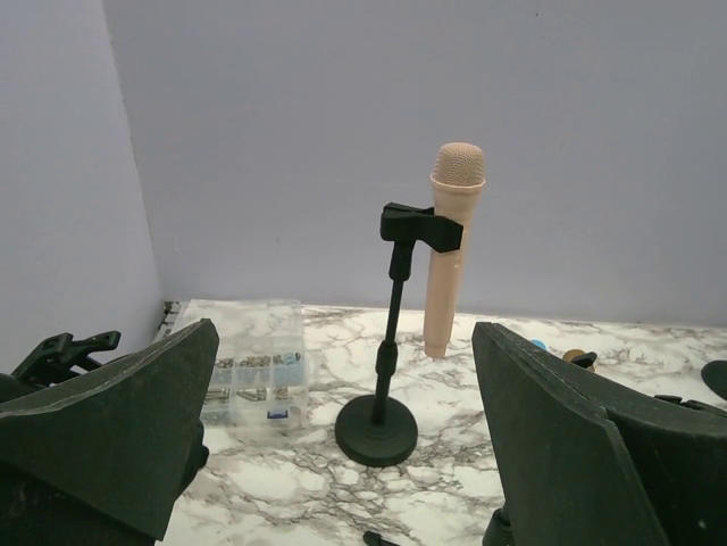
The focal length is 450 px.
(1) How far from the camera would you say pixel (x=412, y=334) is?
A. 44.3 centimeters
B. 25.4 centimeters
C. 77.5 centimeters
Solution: C.
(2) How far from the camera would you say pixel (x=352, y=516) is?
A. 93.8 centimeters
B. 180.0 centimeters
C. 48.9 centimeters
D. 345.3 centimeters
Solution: C.
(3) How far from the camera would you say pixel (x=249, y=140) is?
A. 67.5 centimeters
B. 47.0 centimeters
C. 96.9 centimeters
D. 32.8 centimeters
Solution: A.
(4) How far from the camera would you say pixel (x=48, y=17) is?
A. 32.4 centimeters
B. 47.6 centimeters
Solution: B.
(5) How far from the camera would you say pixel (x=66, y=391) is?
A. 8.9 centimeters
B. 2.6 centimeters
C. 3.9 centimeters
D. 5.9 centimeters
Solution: A.
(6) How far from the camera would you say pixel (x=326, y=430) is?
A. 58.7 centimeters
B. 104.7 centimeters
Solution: A.
